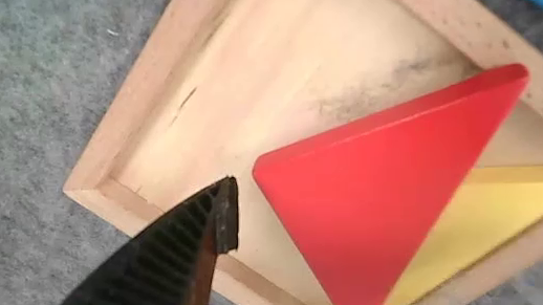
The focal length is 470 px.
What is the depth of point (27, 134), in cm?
16.0
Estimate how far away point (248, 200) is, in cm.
15.7
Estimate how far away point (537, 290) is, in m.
0.157
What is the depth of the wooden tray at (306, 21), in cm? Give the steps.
Real size: about 12.7 cm
Edge pixels: (164, 14), (542, 257)
Size in pixels = sqrt((542 - 164)^2 + (257 - 14)^2) = 449 px
Distance from the camera = focal length * real size / size in pixels = 470 * 12.7 / 449 = 13.3 cm
